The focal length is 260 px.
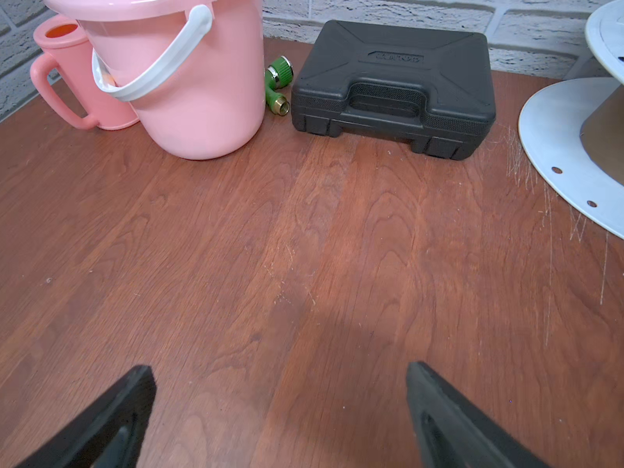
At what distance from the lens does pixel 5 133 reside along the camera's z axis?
379mm

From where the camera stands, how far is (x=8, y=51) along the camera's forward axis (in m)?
0.43

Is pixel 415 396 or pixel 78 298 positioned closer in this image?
pixel 415 396

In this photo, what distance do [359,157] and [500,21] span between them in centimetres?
34.5

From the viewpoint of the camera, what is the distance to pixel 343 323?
0.25m

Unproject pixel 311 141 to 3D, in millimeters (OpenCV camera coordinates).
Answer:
(-4, -122, 370)

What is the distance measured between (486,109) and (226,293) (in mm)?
332

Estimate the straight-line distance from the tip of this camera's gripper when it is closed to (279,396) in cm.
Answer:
14.3

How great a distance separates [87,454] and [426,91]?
0.38m

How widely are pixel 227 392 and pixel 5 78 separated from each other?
68.9 cm

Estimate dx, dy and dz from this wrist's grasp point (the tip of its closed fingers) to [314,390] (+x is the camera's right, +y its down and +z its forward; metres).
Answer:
(0.011, 0.071, 0.124)

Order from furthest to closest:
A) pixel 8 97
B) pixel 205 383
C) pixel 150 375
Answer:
pixel 8 97 → pixel 205 383 → pixel 150 375

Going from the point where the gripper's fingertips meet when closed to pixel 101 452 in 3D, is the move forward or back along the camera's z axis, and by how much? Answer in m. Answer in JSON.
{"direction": "back", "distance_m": 0.029}

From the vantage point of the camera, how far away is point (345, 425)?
0.21 metres

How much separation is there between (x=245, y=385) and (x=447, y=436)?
179 mm

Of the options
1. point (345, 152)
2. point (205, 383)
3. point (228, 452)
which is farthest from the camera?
point (345, 152)

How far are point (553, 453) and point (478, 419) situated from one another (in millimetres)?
212

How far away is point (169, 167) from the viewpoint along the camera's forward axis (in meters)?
0.34

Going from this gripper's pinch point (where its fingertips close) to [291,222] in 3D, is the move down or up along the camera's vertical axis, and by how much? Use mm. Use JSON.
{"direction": "up", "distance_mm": 62}

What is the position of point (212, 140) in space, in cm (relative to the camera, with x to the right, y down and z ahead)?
(-12.6, -11.0, 31.5)

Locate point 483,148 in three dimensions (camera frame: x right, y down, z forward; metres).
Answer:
(0.219, -0.103, 0.366)

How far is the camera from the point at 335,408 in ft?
0.70

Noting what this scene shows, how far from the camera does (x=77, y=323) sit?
0.24 metres

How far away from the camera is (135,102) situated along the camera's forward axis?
26.9 cm

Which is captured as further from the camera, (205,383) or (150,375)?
(205,383)

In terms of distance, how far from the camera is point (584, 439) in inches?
8.44

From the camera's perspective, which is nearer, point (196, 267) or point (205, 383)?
point (205, 383)
